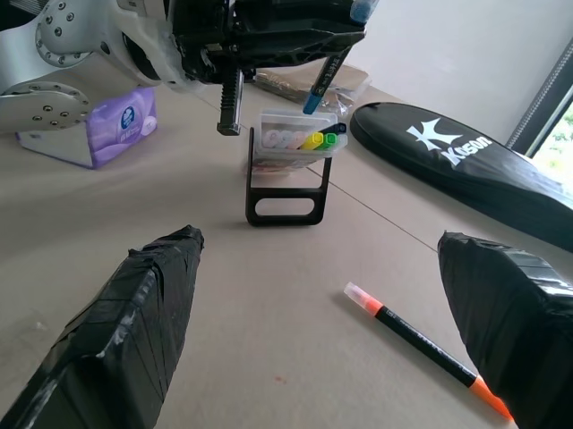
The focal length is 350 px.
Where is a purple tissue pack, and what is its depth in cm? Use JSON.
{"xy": [122, 121], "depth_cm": 37.8}
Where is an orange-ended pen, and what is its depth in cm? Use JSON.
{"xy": [371, 304], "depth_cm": 29.1}
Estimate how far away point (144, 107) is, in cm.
41.6
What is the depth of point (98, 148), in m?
0.357
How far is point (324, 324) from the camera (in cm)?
27.3
